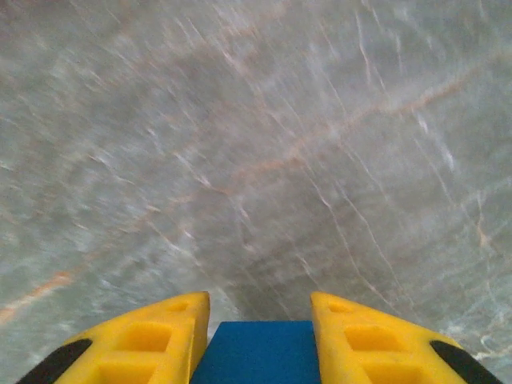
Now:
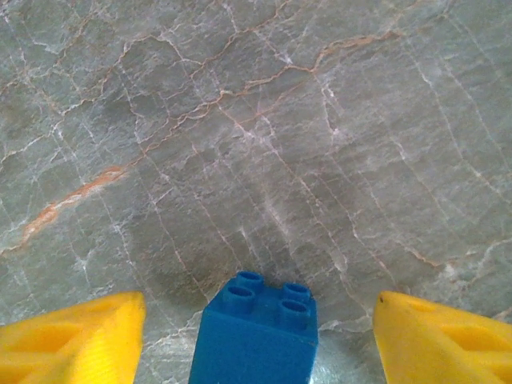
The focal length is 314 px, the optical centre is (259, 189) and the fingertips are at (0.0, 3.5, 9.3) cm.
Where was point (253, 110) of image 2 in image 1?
[177, 226]
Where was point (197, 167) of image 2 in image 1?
[132, 275]
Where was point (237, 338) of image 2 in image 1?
out of view
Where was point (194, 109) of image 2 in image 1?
[128, 223]
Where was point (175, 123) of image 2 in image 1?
[112, 235]
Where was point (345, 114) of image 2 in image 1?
[257, 233]
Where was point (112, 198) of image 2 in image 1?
[61, 300]
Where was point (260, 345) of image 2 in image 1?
out of view
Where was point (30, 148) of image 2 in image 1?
out of view
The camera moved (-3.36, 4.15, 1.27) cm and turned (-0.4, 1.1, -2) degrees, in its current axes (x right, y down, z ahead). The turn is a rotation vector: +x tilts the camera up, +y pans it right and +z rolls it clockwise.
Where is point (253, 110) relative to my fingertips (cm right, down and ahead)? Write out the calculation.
In image 1: (177, 226)
Lens distortion: small
Corrected for the turn = (177, 226) rotated by (0.4, -1.1, 2) degrees = (169, 221)
Disparity in y = 221 - 110 = 111 px
Pixels from centre = 221 - 189 = 32 px
Depth = (focal length * move down - pixels from centre * move ahead) / disparity = (314 * 4.15 - 32 * 1.27) / 111 = (1303.1 - 40.64) / 111 = 1262.46 / 111 = 11.4 cm
Right of the camera = (x - centre x) * depth / focal length = (253 - 259) * 11.4 / 314 = -0.2 cm
Down from the camera = (y - centre y) * depth / focal length = (110 - 189) * 11.4 / 314 = -2.9 cm
From the fingertips = (right, down, depth) - fingertips = (-0.2, -2.9, 11.4) - (0.0, 3.5, 9.3) = (-0.2, -6.4, 2.1) cm
Between the fingers? no
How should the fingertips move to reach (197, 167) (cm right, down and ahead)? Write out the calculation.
In image 1: (132, 275)
Lens distortion: small
Corrected for the turn = (132, 275) rotated by (0.4, -1.1, 2) degrees = (122, 269)
Disparity in y = 269 - 167 = 102 px
Pixels from centre = 269 - 189 = 80 px
Depth = (focal length * move down - pixels from centre * move ahead) / disparity = (314 * 4.15 - 80 * 1.27) / 102 = (1303.1 - 101.6) / 102 = 1201.5 / 102 = 11.8 cm
Right of the camera = (x - centre x) * depth / focal length = (197 - 259) * 11.8 / 314 = -2.3 cm
Down from the camera = (y - centre y) * depth / focal length = (167 - 189) * 11.8 / 314 = -0.8 cm
From the fingertips = (right, down, depth) - fingertips = (-2.3, -0.8, 11.8) - (0.0, 3.5, 9.3) = (-2.3, -4.3, 2.5) cm
Between the fingers? no
